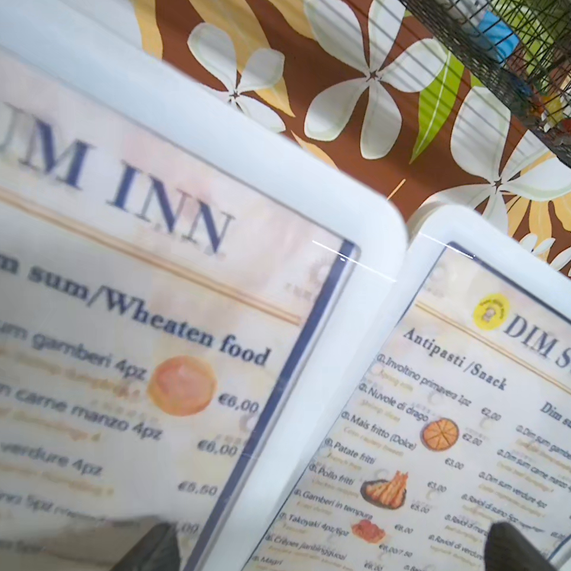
[request] If a marble started at the menu near (51, 307) and rolled straight toward the left edge of the photo, would it cross the photo's centre line?
[reply] no
[request] Sweeping left in the camera image, does the gripper travel away from or toward the menus near (500, 421)?
[reply] away from
[request] From the camera's angle, does the menus near (500, 421) head right if it's pushed at the menu near (51, 307)?
[reply] no
[request] In the OpenGL convention, where the camera looks down the negative z axis, which object has the more negative z value, the menu near (51, 307) or the menus near (500, 421)?
[reply] the menus
[request] Pushing a blind up over this picture from the bottom, which disappears first: the menus near (500, 421) or the menu near (51, 307)?
[reply] the menus
[request] If a radar at the camera scanned the scene, which of the menu near (51, 307) or the menus near (500, 421) would give the longer echo delay?
[reply] the menus
